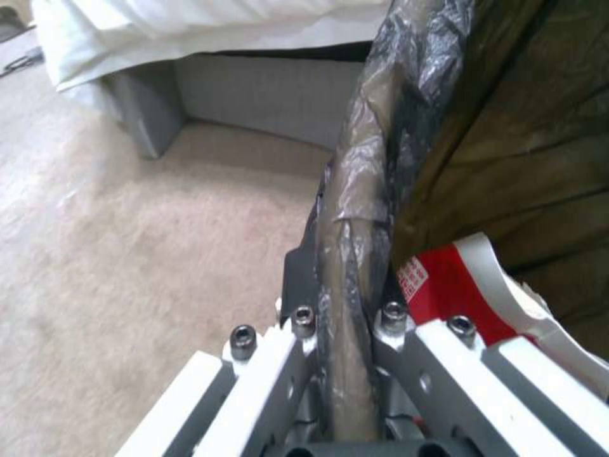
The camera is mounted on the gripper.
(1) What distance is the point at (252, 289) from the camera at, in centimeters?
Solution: 52.2
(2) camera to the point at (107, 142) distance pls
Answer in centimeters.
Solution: 84.0
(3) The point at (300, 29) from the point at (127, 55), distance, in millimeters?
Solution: 359
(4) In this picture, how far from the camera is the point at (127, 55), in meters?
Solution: 0.594
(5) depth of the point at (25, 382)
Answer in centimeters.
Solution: 47.5
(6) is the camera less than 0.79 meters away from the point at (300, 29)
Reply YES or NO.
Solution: YES
